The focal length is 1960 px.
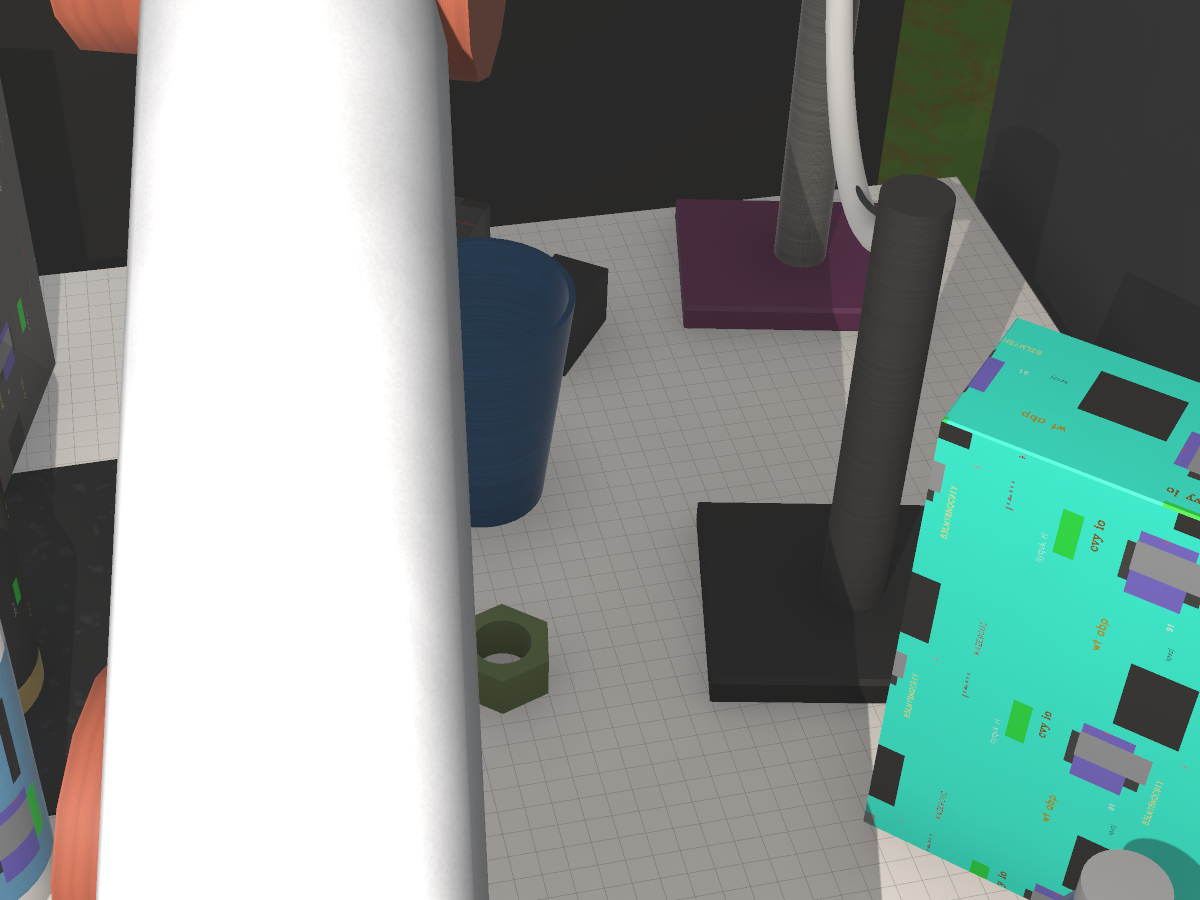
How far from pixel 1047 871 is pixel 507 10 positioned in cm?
62.5

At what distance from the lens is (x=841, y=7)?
91.5 cm

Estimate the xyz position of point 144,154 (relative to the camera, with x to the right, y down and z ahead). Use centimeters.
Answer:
(-9.6, -6.2, 41.4)

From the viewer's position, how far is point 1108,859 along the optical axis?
2.113 feet

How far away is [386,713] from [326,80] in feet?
0.456

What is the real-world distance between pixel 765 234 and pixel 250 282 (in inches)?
27.61

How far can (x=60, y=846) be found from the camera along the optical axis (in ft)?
1.707

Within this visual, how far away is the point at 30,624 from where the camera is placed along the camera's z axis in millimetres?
799

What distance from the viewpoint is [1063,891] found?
2.433 ft

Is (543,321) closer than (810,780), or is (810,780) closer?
(810,780)

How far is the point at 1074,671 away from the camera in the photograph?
2.212 ft

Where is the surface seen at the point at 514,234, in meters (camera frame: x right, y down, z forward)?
(-0.047, -0.118, 1.077)

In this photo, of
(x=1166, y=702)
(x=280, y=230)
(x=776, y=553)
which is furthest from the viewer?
(x=776, y=553)

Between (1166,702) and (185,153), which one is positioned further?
(1166,702)

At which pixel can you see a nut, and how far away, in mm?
(516, 641), 836 mm

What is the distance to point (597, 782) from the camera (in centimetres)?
79.2

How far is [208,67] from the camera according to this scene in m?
0.410

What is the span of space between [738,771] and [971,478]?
8.03 inches
